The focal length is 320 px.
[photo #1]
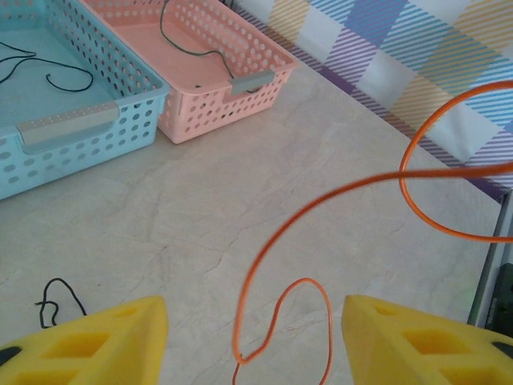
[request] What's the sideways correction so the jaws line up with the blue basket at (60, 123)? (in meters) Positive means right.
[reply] -0.152
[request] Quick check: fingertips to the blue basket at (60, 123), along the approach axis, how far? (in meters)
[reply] 0.179
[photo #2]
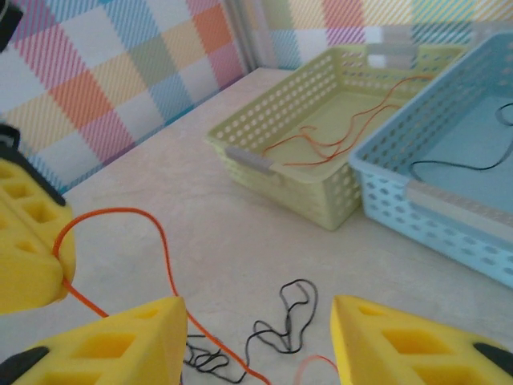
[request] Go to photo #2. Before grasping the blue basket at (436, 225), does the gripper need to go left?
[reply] Nope
